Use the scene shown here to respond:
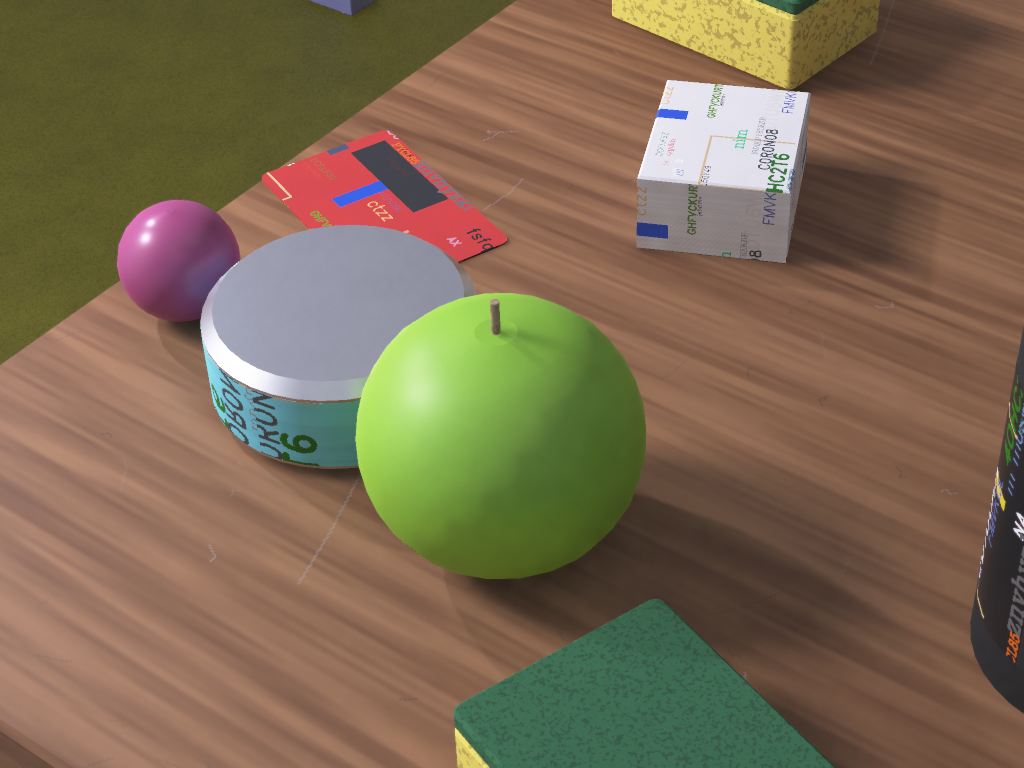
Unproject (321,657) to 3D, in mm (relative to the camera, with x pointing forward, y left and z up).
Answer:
(522, 52, -74)

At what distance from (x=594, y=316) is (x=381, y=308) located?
0.083 m

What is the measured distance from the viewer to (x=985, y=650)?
50.6 centimetres

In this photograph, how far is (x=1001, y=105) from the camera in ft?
2.355

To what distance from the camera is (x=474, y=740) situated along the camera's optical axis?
463 millimetres

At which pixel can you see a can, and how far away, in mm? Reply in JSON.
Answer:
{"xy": [316, 333], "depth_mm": 573}

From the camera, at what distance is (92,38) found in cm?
228.3

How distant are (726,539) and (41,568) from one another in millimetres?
197

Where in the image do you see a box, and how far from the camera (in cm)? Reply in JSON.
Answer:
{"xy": [723, 171], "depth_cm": 63.9}

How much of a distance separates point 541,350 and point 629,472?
4.2 cm

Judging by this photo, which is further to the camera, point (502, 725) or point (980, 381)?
point (980, 381)

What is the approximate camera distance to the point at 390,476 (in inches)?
19.97

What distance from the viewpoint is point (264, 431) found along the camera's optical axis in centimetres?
57.1

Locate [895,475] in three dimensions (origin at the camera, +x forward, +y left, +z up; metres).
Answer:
(0.569, -0.114, -0.027)

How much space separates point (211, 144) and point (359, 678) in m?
1.647

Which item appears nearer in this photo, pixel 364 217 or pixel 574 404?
pixel 574 404

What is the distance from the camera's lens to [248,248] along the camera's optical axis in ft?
2.183

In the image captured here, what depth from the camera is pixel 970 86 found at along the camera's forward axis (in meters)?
0.729

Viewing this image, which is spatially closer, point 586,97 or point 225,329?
point 225,329
